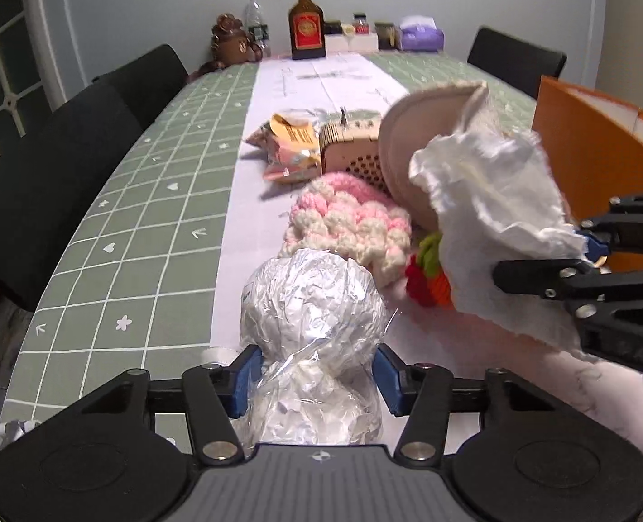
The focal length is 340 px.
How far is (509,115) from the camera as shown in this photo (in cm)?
48.6

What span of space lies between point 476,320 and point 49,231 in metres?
0.427

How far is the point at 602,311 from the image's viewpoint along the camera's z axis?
3.44 inches

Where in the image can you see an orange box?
(599, 146)

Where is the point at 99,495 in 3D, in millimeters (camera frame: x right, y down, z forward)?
(-38, 40, 38)

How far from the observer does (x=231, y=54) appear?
2.743 ft

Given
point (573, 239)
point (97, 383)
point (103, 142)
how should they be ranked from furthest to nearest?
point (103, 142) → point (97, 383) → point (573, 239)

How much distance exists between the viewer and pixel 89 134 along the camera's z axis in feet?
1.298

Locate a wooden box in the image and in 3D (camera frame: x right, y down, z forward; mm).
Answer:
(350, 152), at (22, -83, 250)

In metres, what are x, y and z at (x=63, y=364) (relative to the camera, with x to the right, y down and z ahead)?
(-0.198, 0.077, 0.193)

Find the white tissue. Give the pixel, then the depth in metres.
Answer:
(491, 222), 0.133 metres

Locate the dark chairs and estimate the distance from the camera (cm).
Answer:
[47, 187], 30.4 cm

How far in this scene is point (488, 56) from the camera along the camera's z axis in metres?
0.761

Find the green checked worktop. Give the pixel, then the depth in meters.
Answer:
[137,222], 0.313 meters

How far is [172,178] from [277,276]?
0.286m

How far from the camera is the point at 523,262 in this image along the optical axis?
13.2cm

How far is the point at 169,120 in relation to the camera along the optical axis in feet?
1.773

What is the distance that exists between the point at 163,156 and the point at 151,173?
0.046 metres

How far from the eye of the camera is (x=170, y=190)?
1.156ft

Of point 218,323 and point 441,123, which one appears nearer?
point 441,123
